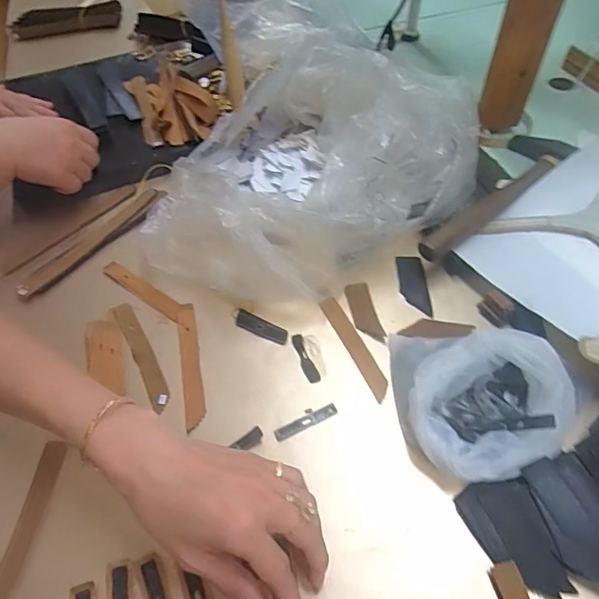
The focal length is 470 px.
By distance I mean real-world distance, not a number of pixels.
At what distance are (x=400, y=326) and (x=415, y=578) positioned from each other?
0.20m

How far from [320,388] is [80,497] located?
0.20 m

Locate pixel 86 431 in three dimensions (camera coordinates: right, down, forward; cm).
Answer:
(-13.8, 8.5, 30.1)

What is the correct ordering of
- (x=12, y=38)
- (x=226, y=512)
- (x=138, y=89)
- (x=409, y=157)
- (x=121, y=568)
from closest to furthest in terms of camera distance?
(x=226, y=512) → (x=121, y=568) → (x=409, y=157) → (x=138, y=89) → (x=12, y=38)

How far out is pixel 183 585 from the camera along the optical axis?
1.009 ft

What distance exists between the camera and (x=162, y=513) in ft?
0.89

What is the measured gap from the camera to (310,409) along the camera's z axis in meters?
0.38

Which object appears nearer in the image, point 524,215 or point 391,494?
point 391,494

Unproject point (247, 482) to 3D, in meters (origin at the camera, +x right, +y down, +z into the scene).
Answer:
(-0.031, 0.110, 0.280)

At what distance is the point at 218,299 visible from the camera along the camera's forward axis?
459 millimetres

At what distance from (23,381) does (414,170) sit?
0.37 metres

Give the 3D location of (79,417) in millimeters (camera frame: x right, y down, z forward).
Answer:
(-143, 77, 303)

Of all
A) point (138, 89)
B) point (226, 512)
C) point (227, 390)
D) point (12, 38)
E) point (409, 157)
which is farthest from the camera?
point (12, 38)

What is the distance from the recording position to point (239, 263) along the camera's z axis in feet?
1.42

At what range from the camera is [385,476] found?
1.145ft

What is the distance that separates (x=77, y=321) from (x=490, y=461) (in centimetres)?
38.2

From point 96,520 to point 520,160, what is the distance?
0.52 m

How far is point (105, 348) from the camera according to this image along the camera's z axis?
424 millimetres

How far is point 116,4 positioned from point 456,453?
3.060ft

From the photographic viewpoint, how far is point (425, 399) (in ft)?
1.14

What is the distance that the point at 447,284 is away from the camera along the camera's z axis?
1.476ft

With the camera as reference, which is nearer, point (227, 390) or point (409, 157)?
point (227, 390)

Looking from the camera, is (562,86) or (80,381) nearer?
(80,381)
